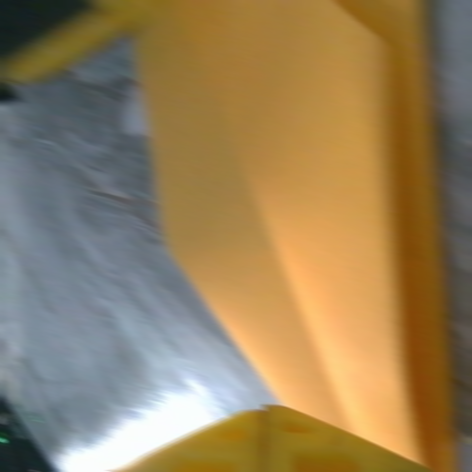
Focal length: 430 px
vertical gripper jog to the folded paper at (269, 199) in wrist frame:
up: 39 mm
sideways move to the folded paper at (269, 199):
right: 2 mm
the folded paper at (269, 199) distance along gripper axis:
42 mm
